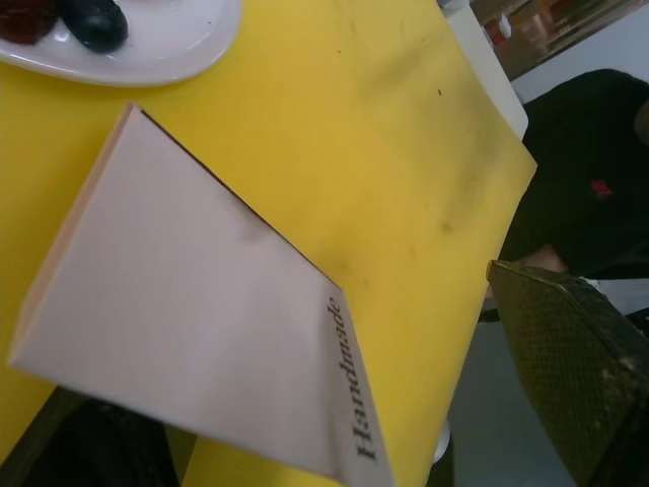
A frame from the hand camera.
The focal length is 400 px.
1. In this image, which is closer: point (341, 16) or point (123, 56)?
point (123, 56)
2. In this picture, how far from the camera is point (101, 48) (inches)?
3.9
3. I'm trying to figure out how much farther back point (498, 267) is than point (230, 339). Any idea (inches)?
0.8
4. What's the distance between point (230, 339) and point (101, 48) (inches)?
3.1
